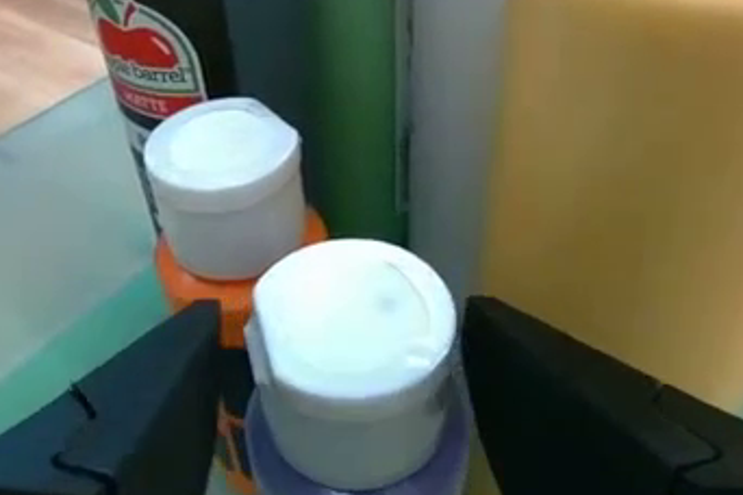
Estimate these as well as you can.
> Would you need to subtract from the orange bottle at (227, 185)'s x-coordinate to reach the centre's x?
no
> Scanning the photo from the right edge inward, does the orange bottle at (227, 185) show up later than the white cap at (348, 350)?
yes
